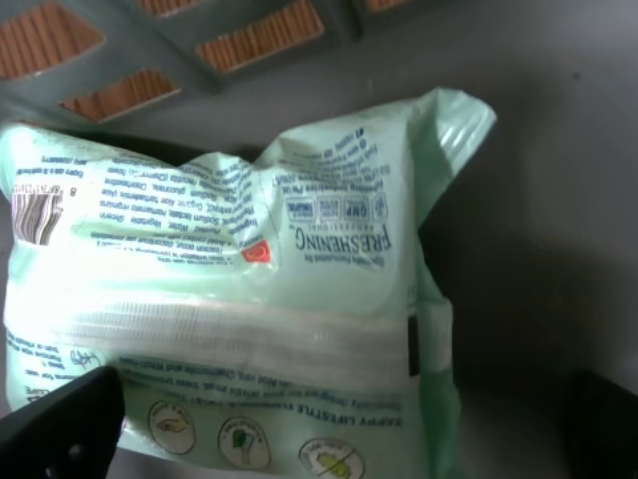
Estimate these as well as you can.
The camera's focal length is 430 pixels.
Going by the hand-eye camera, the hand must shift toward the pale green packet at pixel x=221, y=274 up.
